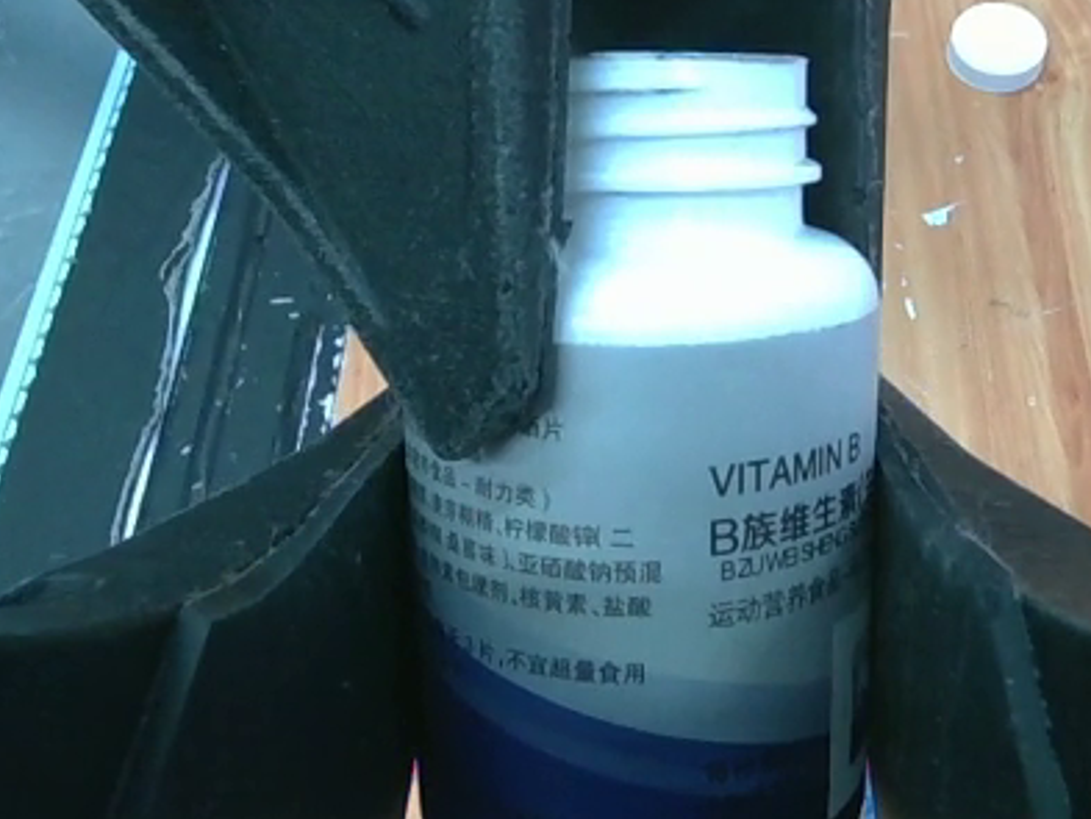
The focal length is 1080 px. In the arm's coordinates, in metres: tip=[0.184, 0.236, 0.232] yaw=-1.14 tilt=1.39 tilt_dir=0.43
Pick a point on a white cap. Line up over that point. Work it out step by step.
White cap: pixel (998, 48)
Where the gripper would land: (650, 393)
Error right in the picture ≈ 0.126 m
Error up in the picture ≈ 0.238 m
Picture right, in the arm's axes = (cos(yaw), sin(yaw)) = (cos(-1.14), sin(-1.14)) = (0.418, -0.909)
Picture up, in the arm's axes = (-sin(yaw), cos(yaw)) = (0.909, 0.418)
Move = error right × picture right + error up × picture up = 0.126 × (0.418, -0.909) + 0.238 × (0.909, 0.418) = (0.269, -0.015) m
Target = tip + move = (0.184, 0.236) + (0.269, -0.015) = (0.453, 0.221) m
Length of the move = √(0.269² + (-0.015)²) = 0.269 m
Lined up to begin with (within 0.02 m)? 0.269 ≥ 0.02, so no
